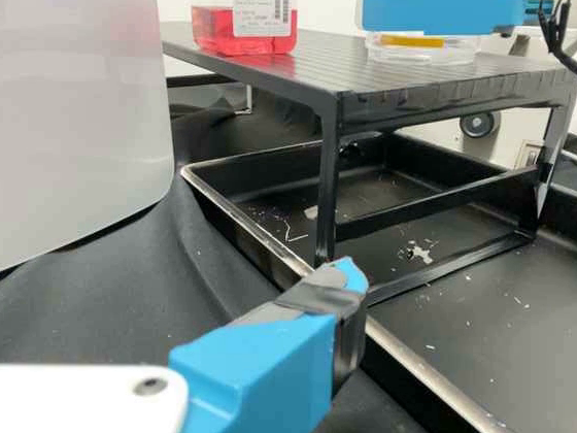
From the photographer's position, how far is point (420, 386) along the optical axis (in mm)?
221

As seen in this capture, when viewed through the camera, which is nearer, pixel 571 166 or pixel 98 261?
pixel 98 261

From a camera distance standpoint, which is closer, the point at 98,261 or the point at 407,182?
the point at 98,261

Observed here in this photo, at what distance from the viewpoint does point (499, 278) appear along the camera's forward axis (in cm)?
36.6

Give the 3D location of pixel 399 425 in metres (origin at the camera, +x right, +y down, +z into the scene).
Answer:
(0.057, 0.108, 0.240)

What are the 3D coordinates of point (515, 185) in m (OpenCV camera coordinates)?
(0.191, -0.026, 0.390)

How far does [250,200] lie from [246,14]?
18.8 cm

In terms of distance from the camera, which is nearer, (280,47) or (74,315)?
(74,315)

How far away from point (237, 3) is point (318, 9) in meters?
0.605

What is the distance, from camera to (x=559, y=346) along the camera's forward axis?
300mm

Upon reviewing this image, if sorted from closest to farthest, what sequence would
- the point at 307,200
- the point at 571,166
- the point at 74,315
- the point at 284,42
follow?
the point at 74,315 < the point at 284,42 < the point at 307,200 < the point at 571,166

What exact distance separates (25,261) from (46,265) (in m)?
0.019

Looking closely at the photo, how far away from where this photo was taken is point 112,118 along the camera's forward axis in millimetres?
391

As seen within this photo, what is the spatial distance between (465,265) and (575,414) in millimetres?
145

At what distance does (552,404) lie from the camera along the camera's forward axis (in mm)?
258

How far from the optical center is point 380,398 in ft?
0.834

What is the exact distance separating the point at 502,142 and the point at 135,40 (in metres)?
0.423

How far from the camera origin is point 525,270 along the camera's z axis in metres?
0.378

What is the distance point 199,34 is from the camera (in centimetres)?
40.6

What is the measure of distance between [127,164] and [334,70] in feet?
0.685

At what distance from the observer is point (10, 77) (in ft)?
1.048

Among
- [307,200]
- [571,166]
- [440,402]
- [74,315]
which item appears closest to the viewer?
[440,402]

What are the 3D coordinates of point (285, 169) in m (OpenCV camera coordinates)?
(-0.003, -0.053, 0.515)
